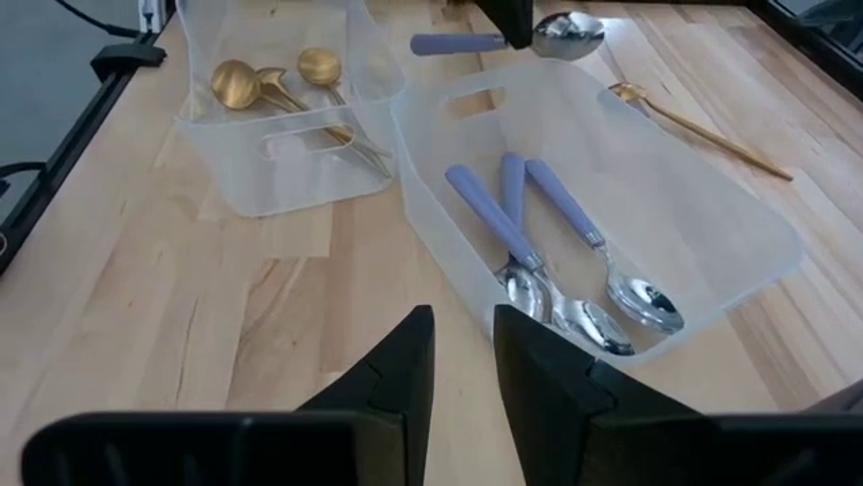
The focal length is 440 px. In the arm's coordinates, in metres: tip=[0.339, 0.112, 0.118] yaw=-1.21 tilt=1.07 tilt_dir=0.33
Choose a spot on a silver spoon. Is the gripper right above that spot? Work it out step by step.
Silver spoon: pixel (637, 296)
Where the gripper would land: (439, 467)
Error right in the image ≈ 0.122 m
Error up in the image ≈ 0.094 m
Image right, in the arm's axes = (cos(yaw), sin(yaw)) = (cos(-1.21), sin(-1.21)) = (0.353, -0.936)
Image up, in the arm's axes = (-sin(yaw), cos(yaw)) = (0.936, 0.353)
Move = error right × image right + error up × image up = 0.122 × (0.353, -0.936) + 0.094 × (0.936, 0.353) = (0.131, -0.081) m
Target = tip + move = (0.339, 0.112) + (0.131, -0.081) = (0.470, 0.031) m
Distance to move = √(0.131² + (-0.081)²) = 0.154 m
Lined up (within 0.02 m)? 0.154 ≥ 0.02, so no
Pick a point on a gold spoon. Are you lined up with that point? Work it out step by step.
Gold spoon: pixel (630, 89)
Where the gripper would land: (439, 467)
Error right in the image ≈ 0.203 m
Error up in the image ≈ 0.357 m
Image right, in the arm's axes = (cos(yaw), sin(yaw)) = (cos(-1.21), sin(-1.21)) = (0.353, -0.936)
Image up, in the arm's axes = (-sin(yaw), cos(yaw)) = (0.936, 0.353)
Move = error right × image right + error up × image up = 0.203 × (0.353, -0.936) + 0.357 × (0.936, 0.353) = (0.406, -0.064) m
Target = tip + move = (0.339, 0.112) + (0.406, -0.064) = (0.745, 0.048) m
Distance to move = √(0.406² + (-0.064)²) = 0.411 m
Lined up (within 0.02 m)? 0.411 ≥ 0.02, so no
